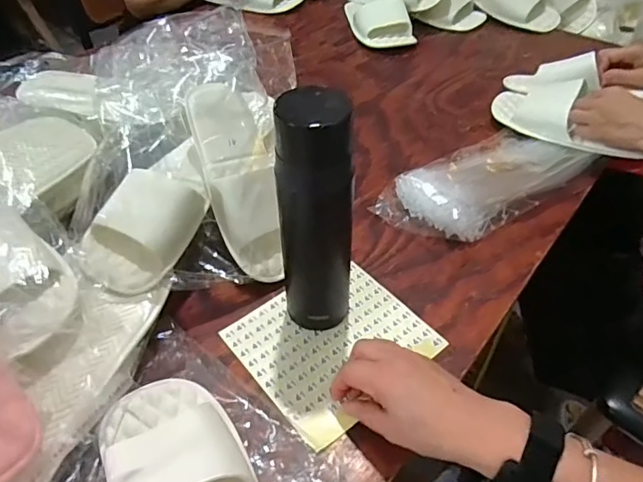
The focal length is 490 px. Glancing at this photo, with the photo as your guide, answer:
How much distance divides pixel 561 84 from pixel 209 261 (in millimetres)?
581

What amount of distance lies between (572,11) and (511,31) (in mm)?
190

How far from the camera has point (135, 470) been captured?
0.359 meters

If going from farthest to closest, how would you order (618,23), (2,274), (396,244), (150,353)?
(618,23) > (396,244) > (150,353) > (2,274)

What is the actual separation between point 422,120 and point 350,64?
22.1 cm

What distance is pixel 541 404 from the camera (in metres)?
1.059

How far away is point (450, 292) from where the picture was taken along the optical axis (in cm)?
52.8

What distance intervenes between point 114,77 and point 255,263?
350mm

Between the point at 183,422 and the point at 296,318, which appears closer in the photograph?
the point at 183,422

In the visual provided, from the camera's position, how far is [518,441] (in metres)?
0.329

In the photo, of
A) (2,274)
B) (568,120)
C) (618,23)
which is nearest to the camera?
(2,274)

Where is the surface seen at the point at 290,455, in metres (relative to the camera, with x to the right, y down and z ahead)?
(-0.026, 0.179, 0.406)

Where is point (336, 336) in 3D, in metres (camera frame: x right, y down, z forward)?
(0.015, 0.096, 0.489)

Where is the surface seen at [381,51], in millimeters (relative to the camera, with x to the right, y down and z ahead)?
(117, -367, 945)

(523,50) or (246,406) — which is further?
(523,50)

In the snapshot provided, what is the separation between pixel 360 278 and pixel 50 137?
0.388 m

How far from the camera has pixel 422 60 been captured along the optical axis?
0.915 m

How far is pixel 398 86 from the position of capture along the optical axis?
0.845 meters

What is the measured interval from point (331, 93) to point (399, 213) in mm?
272

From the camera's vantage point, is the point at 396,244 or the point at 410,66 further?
the point at 410,66

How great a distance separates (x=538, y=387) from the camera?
106.8cm

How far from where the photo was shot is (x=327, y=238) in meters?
0.425

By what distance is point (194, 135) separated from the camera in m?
0.550
